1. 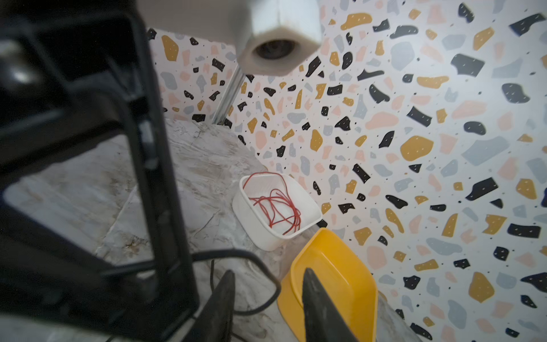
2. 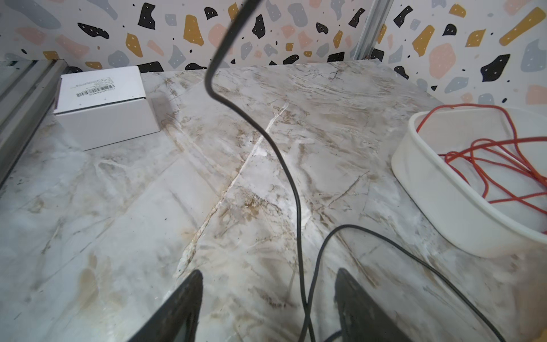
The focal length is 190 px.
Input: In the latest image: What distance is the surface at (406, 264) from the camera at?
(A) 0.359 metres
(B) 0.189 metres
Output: B
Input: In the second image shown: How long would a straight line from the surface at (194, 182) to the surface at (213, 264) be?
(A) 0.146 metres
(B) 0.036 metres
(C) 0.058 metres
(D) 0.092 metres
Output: D
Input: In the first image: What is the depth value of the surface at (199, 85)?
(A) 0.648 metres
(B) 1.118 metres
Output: A
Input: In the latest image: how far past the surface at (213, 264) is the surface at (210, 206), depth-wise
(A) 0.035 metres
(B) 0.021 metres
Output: A
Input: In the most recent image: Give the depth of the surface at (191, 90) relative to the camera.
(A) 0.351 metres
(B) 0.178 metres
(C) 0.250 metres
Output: A
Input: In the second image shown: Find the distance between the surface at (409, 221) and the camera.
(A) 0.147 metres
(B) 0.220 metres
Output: B
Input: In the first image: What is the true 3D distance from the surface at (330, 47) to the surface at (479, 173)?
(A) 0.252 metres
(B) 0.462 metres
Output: B
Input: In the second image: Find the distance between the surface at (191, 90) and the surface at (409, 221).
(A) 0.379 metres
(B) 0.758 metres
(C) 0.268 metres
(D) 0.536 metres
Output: A
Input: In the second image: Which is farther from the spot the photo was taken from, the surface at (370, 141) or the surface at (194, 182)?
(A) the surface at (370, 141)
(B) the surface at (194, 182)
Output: A
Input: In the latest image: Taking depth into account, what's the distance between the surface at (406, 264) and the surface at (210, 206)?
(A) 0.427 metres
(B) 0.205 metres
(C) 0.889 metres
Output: B
